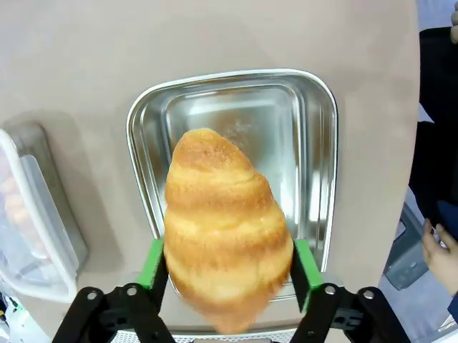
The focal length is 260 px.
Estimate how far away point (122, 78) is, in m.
0.186
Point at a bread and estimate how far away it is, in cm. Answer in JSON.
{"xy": [225, 236], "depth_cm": 10.0}
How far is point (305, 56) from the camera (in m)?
0.177
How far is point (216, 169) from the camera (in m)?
0.103
